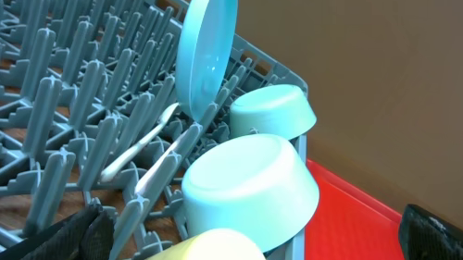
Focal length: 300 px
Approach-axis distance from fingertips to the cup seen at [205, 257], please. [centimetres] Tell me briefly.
Approx. 3.4 cm.
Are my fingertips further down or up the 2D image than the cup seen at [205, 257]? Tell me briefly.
The fingertips are further up in the 2D image.
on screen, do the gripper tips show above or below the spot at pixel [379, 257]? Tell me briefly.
In the image, the gripper tips are above the spot at pixel [379, 257].
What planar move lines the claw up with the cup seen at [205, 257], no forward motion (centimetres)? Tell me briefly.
Translate 2.5 cm left and 6.1 cm down.
